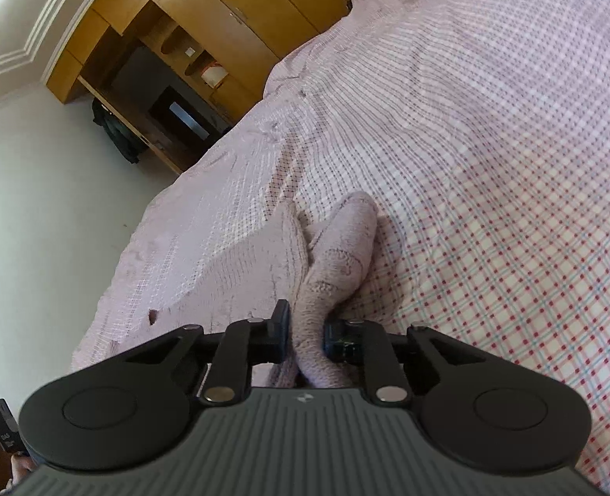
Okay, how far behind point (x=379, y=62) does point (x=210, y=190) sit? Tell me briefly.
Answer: By about 332 mm.
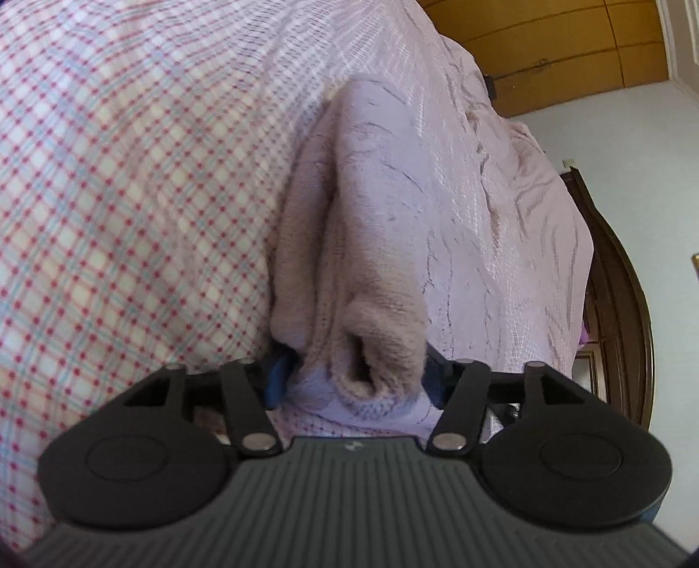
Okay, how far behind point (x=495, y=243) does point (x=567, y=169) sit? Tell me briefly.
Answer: By about 1378 mm.
